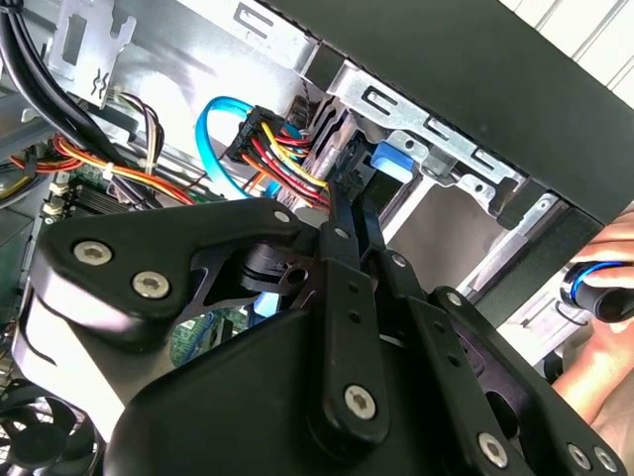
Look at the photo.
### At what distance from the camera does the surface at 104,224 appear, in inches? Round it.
3 inches.

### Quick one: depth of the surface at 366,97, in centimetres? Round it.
13 centimetres.

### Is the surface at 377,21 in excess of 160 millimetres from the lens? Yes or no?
No.

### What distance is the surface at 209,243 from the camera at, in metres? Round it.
0.09 metres.

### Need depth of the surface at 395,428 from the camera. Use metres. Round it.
0.07 metres.

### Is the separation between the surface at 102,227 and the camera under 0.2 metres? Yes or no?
Yes.

